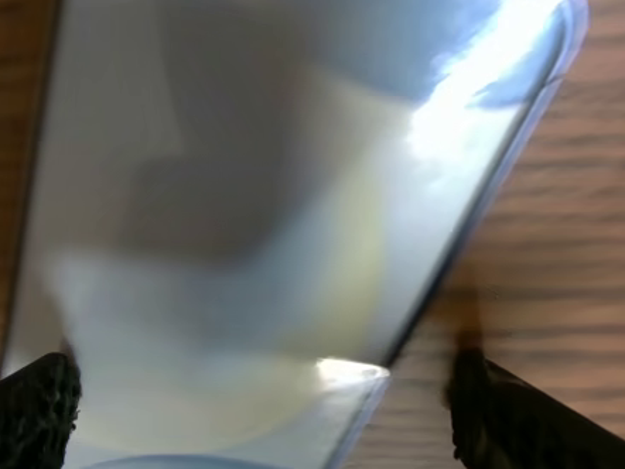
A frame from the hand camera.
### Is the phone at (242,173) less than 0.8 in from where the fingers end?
no

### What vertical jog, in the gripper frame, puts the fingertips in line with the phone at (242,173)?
1.6 in up

